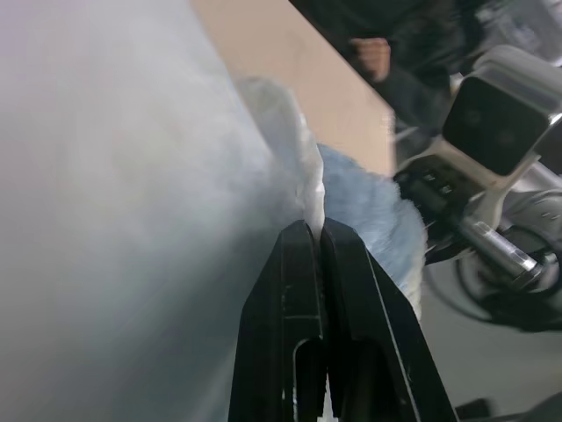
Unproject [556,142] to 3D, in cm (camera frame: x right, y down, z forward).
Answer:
(11.0, -2.8, 13.6)

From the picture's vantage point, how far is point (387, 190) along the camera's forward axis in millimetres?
153

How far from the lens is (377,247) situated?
5.23 inches

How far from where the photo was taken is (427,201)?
17.9 centimetres

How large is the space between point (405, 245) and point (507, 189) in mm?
64

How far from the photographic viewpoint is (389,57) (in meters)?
0.884

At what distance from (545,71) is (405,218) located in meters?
0.080

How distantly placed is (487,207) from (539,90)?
5.7 cm

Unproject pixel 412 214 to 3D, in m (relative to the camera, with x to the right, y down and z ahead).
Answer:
(0.060, 0.001, 0.158)

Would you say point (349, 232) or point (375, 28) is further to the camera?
point (375, 28)

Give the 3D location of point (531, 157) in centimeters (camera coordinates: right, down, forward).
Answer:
(10.5, -2.3, 14.3)

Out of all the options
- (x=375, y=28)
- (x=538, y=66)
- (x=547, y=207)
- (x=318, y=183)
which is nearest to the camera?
(x=318, y=183)

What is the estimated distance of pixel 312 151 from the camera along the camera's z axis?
10.7cm

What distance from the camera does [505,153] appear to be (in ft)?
0.489

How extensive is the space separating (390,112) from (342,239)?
636mm

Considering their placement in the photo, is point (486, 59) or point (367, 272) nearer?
point (367, 272)

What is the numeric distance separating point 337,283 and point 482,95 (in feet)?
0.408

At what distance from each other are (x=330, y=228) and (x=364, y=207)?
56 millimetres

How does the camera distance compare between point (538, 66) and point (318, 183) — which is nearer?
point (318, 183)

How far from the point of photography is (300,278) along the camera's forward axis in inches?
2.67

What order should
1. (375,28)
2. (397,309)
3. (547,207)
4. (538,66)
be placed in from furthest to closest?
(375,28), (547,207), (538,66), (397,309)

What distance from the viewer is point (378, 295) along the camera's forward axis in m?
0.064

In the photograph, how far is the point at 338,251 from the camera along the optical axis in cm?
7.3
